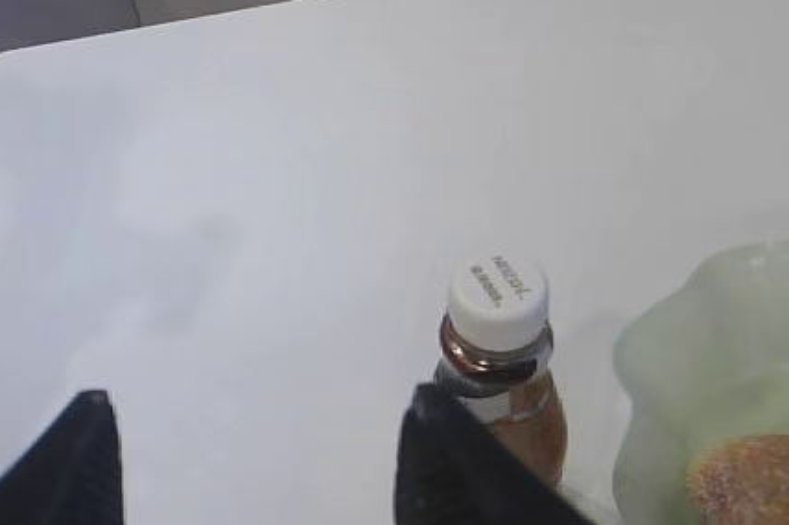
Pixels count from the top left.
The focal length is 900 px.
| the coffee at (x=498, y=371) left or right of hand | Right. |
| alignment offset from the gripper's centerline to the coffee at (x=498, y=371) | Right: 8.5 cm, down: 9.8 cm. |
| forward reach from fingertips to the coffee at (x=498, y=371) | 15.5 cm. |
